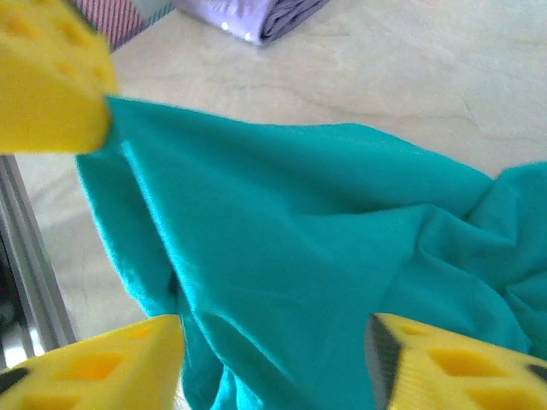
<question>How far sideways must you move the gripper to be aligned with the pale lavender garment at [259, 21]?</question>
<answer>left 17 mm</answer>
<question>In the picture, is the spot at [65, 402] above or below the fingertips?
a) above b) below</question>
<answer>b</answer>
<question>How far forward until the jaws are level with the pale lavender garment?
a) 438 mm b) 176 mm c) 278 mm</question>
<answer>a</answer>
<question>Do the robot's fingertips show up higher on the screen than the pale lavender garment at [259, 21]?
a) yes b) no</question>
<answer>b</answer>
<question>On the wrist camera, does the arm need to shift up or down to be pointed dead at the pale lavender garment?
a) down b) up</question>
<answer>b</answer>
